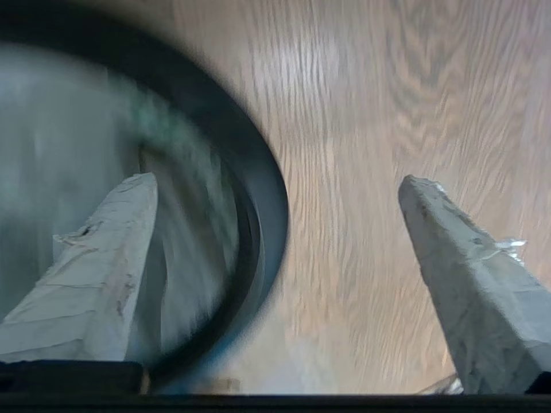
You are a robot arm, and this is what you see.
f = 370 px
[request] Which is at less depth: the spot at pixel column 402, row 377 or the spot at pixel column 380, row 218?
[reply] The spot at pixel column 380, row 218 is in front.
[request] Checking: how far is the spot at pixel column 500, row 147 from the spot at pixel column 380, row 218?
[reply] I'd say 23.9 cm.
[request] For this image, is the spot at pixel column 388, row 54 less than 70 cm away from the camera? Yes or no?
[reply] Yes
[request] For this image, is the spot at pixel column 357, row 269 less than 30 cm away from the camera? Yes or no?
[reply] No
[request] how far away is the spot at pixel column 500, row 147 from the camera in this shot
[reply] Roughly 65.1 cm from the viewpoint.
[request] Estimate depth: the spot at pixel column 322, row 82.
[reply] Estimated at 48.4 cm.
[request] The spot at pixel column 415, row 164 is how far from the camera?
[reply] The spot at pixel column 415, row 164 sits about 61.0 cm away.
